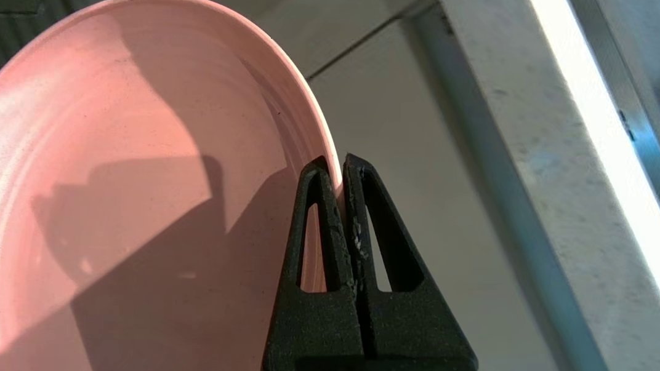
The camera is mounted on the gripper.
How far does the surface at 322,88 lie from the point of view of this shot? It's about 0.331 meters away.
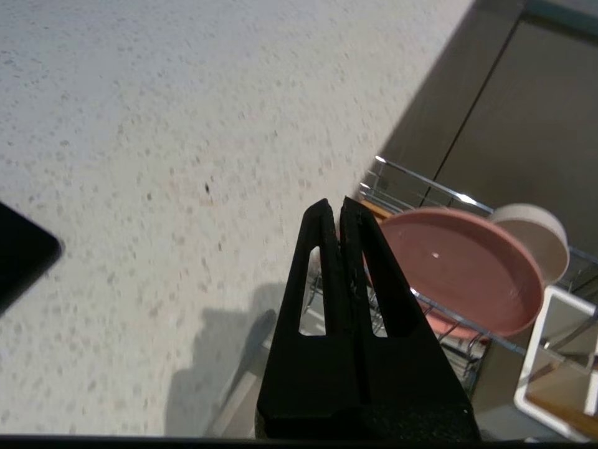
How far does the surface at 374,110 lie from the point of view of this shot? It's about 0.243 meters away.
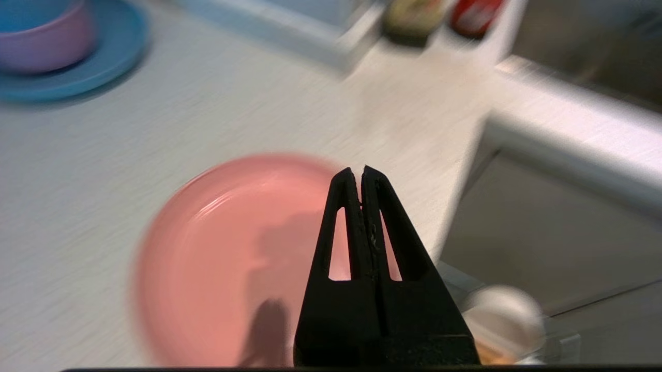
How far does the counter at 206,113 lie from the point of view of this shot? It's about 0.344 meters away.
